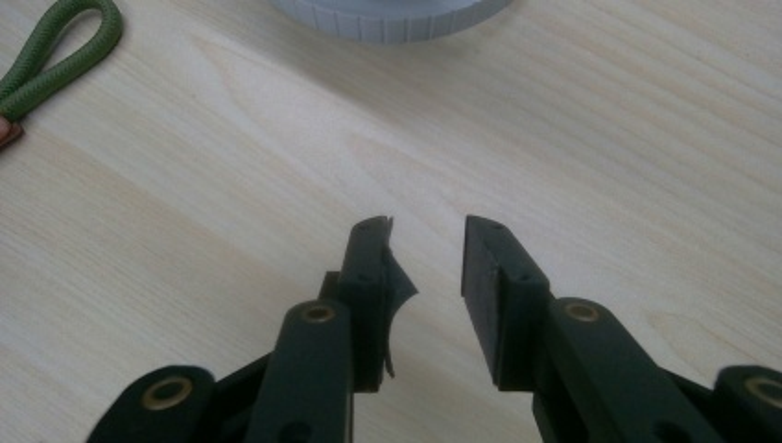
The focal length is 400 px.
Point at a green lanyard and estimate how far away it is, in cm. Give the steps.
Location: (28, 85)
Endpoints: (27, 41), (65, 83)
Size in pixels = sqrt((65 - 27)**2 + (83 - 41)**2) = 57 px
Actual size ~ 2.4 cm
Depth = focal length * actual size / size in pixels = 400 * 2.4 / 57 = 16.8 cm
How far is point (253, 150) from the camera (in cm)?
17.3
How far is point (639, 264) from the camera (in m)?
0.165
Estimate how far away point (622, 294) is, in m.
0.163
